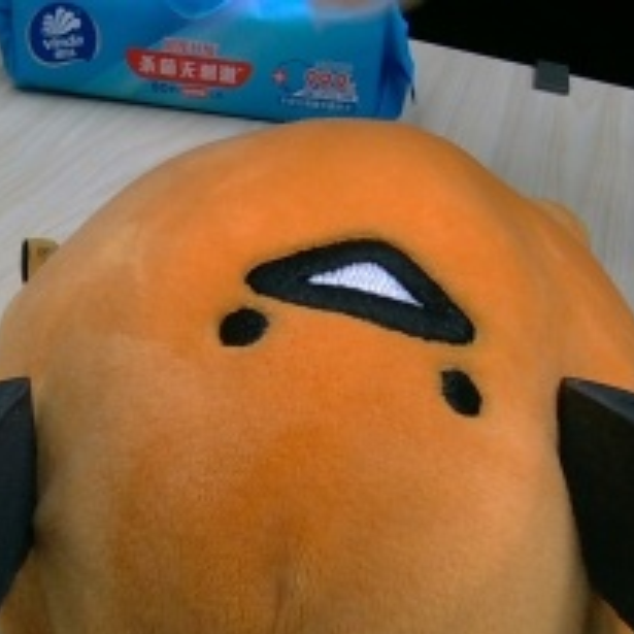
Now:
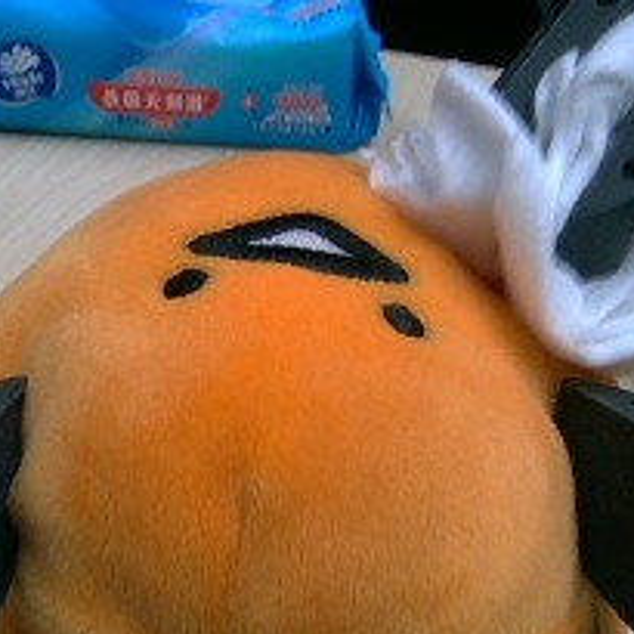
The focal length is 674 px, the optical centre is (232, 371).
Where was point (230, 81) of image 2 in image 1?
[264, 55]
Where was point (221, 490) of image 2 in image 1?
moved
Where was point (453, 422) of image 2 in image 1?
moved
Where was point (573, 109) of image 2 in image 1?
moved
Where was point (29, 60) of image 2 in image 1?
[71, 22]
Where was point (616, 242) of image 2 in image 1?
moved
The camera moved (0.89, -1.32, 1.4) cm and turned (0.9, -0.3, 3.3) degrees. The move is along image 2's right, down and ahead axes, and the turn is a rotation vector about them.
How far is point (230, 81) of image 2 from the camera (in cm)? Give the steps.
In image 1: (264, 55)
Lens distortion: small
Without the rotation = (264, 55) rotated by (-0.9, 0.3, -3.3) degrees = (249, 66)
Disparity in x = 249 - 230 = 19 px
Pixels from centre = 249 - 232 = 17 px
Depth = (focal length * move right - pixels from centre * move ahead) / disparity = (674 * 0.89 - 17 * 1.4) / 19 = (599.86 - 23.8) / 19 = 576.06 / 19 = 30.3 cm
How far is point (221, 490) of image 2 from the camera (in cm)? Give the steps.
In image 1: it moved, so can't triangulate
Depth ~ 6.9 cm
